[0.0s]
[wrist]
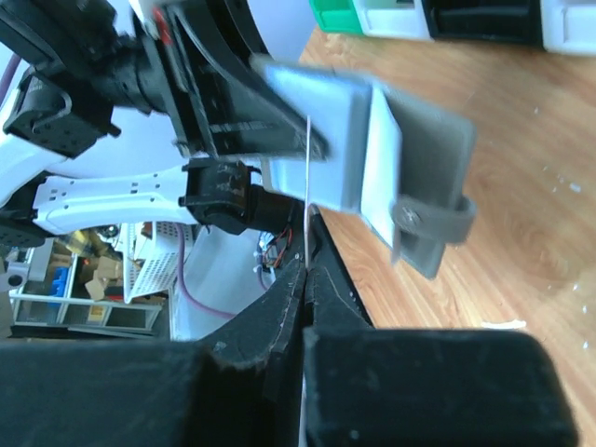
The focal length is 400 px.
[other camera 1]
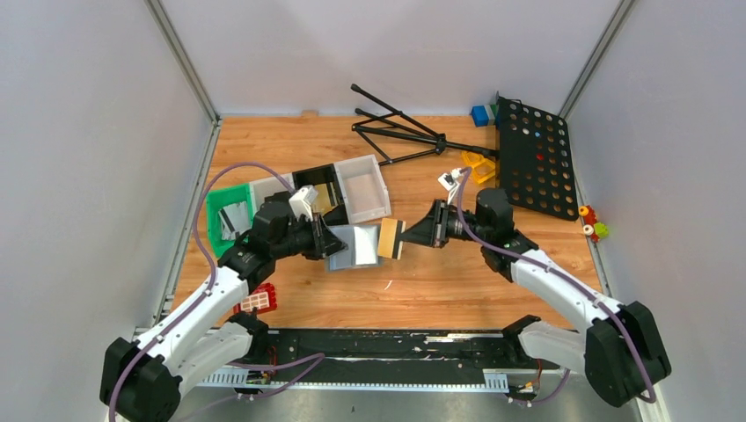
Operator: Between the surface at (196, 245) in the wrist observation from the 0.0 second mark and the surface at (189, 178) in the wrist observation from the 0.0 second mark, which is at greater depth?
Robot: the surface at (196, 245) in the wrist observation from the 0.0 second mark
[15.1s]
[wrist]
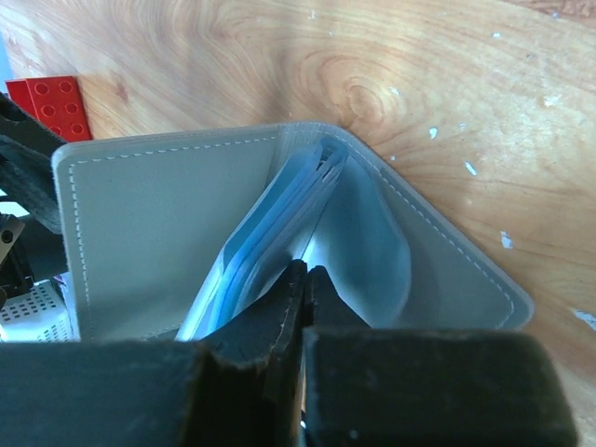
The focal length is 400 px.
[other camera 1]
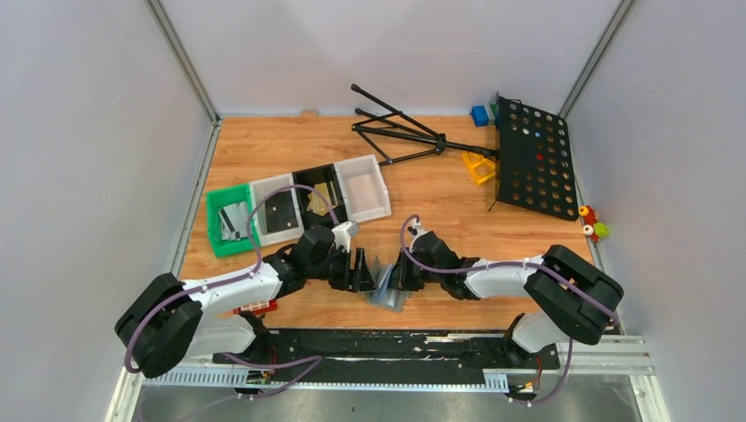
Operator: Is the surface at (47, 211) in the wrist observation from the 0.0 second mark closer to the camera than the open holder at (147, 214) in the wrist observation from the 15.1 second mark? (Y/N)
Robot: N
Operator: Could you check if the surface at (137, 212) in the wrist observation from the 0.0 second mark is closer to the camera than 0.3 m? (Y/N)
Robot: N
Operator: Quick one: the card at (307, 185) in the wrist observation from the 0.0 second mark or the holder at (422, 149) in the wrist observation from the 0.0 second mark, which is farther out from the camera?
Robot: the card
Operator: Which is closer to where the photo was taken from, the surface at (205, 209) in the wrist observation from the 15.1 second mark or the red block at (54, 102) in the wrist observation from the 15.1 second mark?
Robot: the surface at (205, 209) in the wrist observation from the 15.1 second mark
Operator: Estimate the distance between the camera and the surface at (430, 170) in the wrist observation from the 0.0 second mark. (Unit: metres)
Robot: about 0.203 m
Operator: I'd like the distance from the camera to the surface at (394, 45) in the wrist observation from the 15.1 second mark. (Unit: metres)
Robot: about 0.109 m
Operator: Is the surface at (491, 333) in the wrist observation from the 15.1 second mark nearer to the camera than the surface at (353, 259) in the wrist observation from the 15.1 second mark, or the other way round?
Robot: the surface at (491, 333) in the wrist observation from the 15.1 second mark
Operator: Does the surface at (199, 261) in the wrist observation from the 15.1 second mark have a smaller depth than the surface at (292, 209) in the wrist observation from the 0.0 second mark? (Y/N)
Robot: Y
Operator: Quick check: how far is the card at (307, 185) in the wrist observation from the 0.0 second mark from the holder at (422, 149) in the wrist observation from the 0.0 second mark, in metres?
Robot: about 0.097 m
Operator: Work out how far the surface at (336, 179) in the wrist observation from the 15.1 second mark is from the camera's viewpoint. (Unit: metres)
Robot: about 0.132 m
